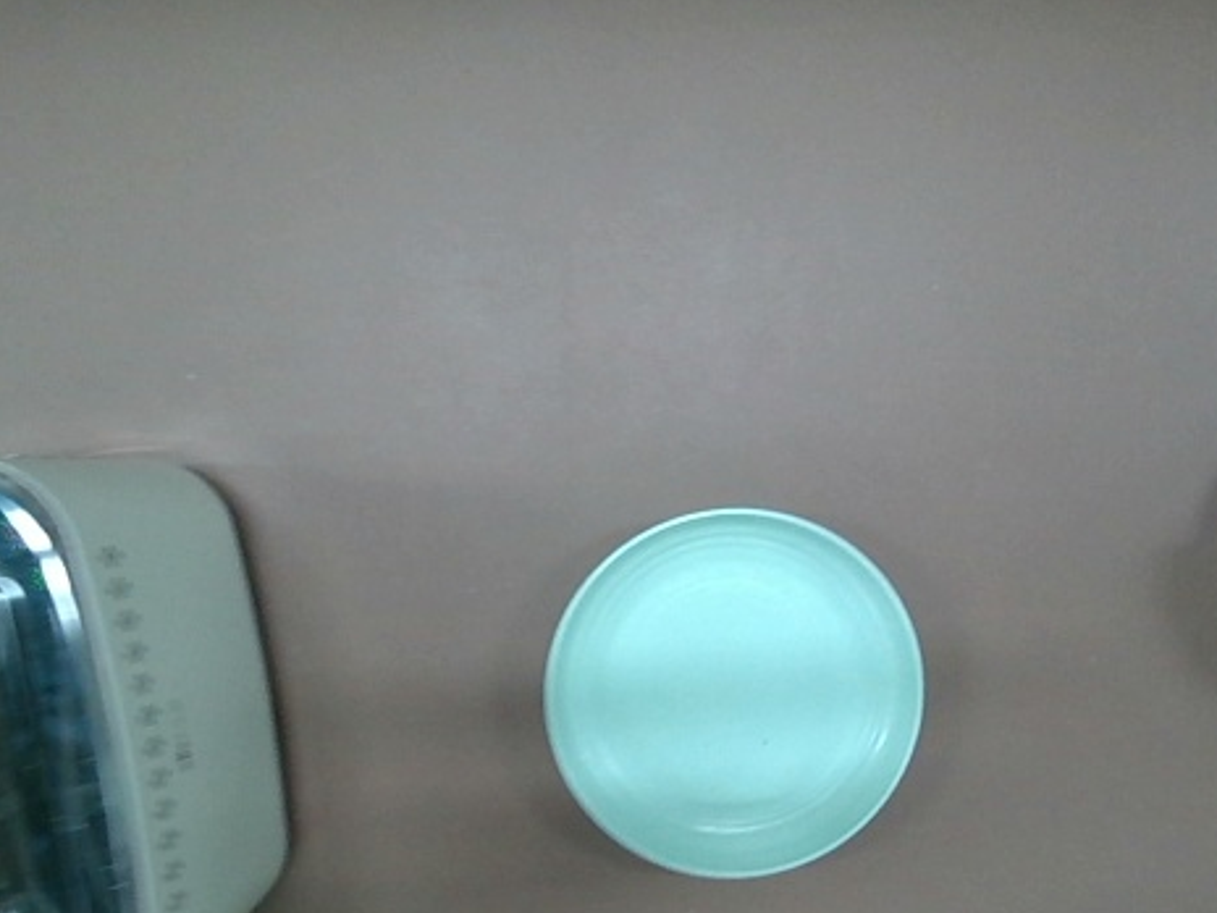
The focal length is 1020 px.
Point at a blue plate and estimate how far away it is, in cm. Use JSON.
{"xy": [735, 672], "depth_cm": 55.3}
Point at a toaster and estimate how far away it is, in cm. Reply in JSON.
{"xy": [35, 780], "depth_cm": 38.1}
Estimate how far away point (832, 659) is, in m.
0.55
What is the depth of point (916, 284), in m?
0.54
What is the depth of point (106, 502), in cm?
42.2
